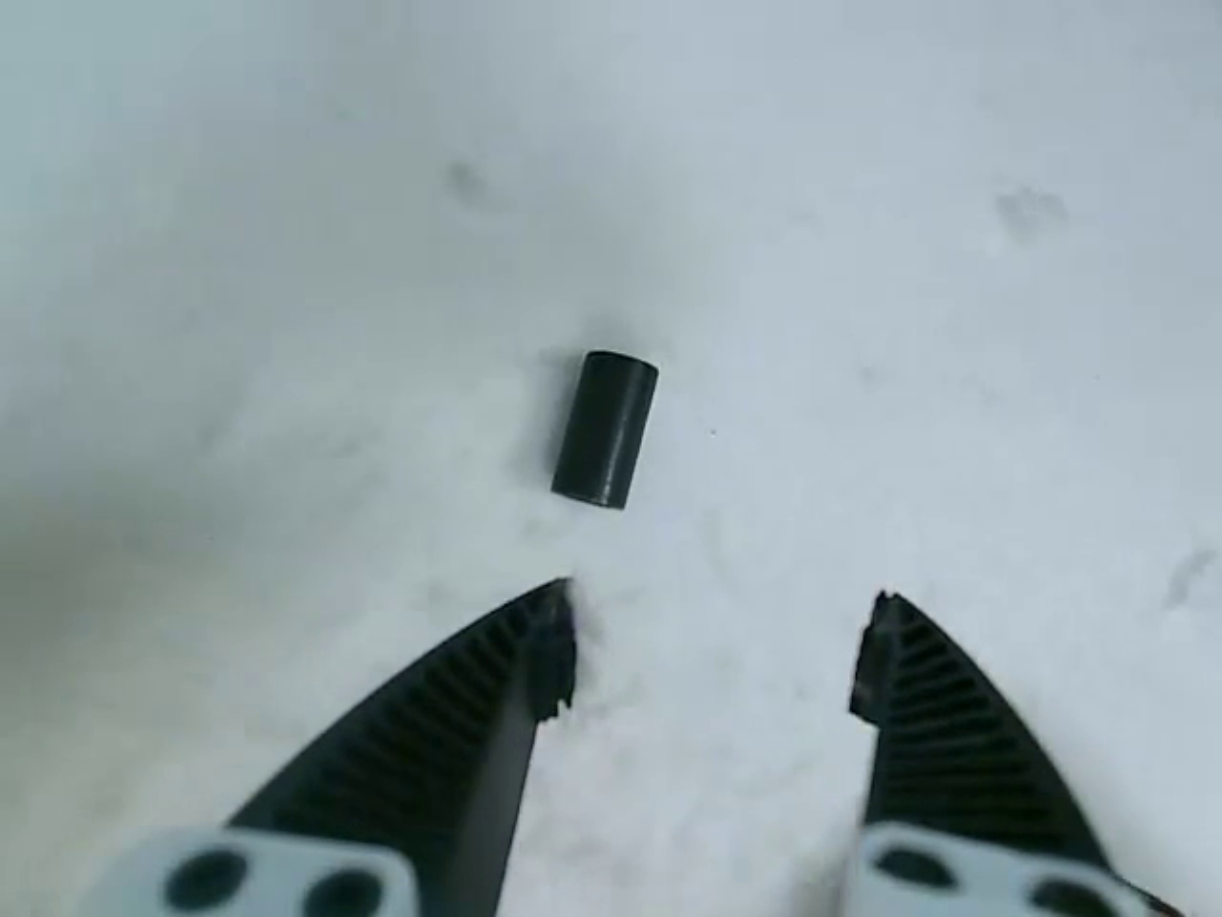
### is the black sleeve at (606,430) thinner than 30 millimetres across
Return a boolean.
True

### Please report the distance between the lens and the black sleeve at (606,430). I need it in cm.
18.7 centimetres or so.

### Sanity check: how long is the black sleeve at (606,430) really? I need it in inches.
1.3 inches end to end.

